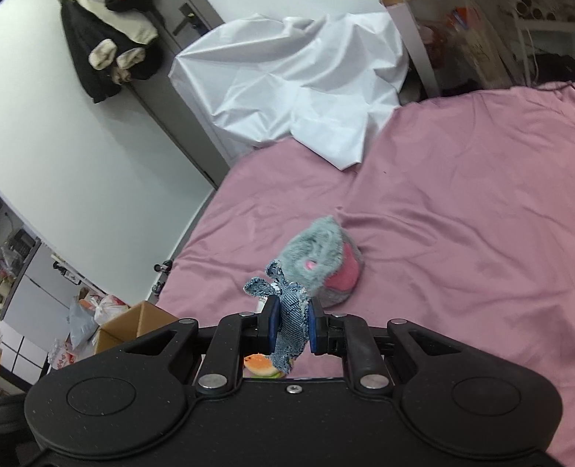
What's the camera's distance to the spot at (256, 337)?
A. 5 cm B. 9 cm C. 19 cm D. 38 cm
Answer: B. 9 cm
Can you measure the spot at (472, 109) to the spot at (507, 92)?
A. 9 cm B. 5 cm C. 18 cm
Answer: A. 9 cm
How far does the spot at (262, 154) lie from the point of view of this shot?
A. 16 cm B. 61 cm C. 31 cm
Answer: B. 61 cm
Let me know the depth of the spot at (507, 92).
A. 15 cm B. 8 cm C. 30 cm
Answer: C. 30 cm
What's the range from the camera to the spot at (423, 79)?
A. 109 cm B. 26 cm C. 53 cm
Answer: C. 53 cm
How far away from the viewer does the spot at (472, 109) sit?
A. 91 cm B. 45 cm C. 64 cm D. 32 cm
Answer: D. 32 cm
Determine whether the spot at (266, 291) is positioned at a distance of less than 20 cm from the camera.
A. No B. Yes
Answer: B. Yes
